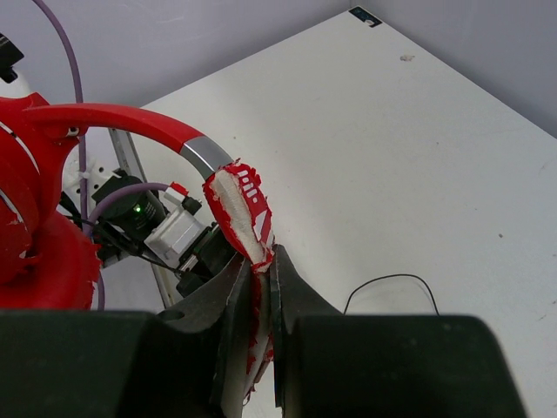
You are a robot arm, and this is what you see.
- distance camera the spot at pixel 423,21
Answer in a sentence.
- The distance between the lens and the spot at pixel 423,21 is 765 millimeters.
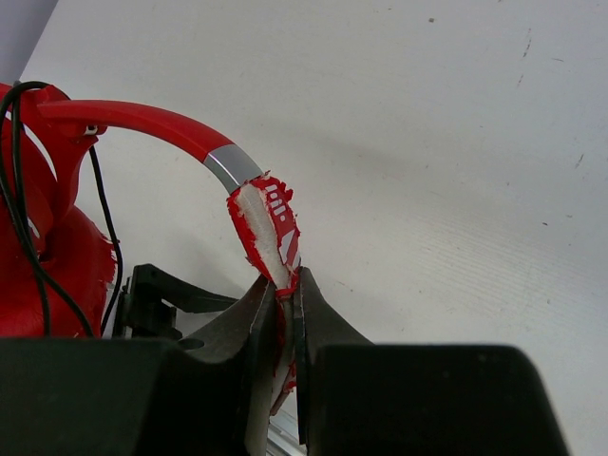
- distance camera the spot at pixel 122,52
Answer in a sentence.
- The distance between the lens and the spot at pixel 122,52 is 618 millimeters.
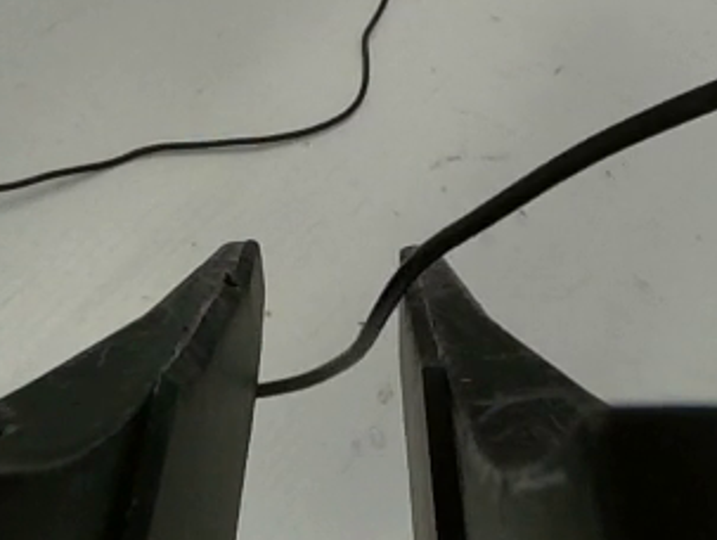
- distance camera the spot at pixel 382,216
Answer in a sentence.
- The distance between the lens and the spot at pixel 382,216 is 352 millimeters.
